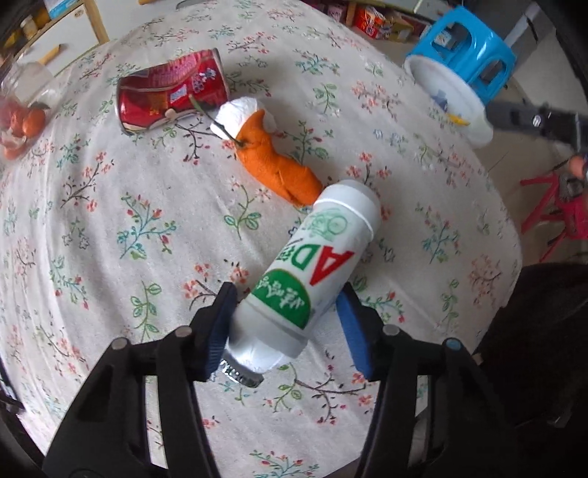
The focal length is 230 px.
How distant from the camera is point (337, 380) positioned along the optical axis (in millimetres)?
116

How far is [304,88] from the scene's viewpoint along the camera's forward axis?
0.169 meters

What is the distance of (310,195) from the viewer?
0.130 metres

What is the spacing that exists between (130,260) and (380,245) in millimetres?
165

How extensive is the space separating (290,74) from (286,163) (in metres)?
0.115

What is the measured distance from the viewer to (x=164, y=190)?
0.135 meters

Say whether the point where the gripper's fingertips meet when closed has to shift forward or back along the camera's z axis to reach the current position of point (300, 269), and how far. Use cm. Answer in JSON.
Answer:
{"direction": "back", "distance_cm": 3.5}

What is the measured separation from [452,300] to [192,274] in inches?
7.46

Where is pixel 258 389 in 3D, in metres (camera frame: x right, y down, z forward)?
(-0.016, 0.095, 0.111)

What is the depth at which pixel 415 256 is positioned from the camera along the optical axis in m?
0.143

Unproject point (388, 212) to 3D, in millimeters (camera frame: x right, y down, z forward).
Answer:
(73, -13, 148)

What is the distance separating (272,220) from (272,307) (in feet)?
0.204

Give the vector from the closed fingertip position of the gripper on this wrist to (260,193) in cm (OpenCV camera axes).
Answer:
(-1.6, -5.8, 1.1)

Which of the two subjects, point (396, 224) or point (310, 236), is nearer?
point (310, 236)

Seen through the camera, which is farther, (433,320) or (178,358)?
(433,320)

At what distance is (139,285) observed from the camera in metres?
0.118

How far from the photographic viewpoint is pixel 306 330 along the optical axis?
0.299 feet

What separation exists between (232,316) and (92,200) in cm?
14.1

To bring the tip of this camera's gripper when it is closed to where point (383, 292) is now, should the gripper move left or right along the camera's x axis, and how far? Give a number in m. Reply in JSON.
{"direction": "right", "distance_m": 0.064}

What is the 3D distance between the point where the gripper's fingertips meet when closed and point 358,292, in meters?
0.046

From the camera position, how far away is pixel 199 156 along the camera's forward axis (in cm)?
14.3

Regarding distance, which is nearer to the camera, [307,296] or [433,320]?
[307,296]

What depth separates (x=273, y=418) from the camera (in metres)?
0.105

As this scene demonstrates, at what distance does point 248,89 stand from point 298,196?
0.364 feet

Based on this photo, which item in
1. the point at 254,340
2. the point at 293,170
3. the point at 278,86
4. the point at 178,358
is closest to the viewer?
the point at 178,358

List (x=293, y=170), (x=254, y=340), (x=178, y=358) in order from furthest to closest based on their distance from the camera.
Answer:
(x=293, y=170)
(x=254, y=340)
(x=178, y=358)

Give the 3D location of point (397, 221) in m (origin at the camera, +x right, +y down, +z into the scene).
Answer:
(0.080, -0.007, 0.148)
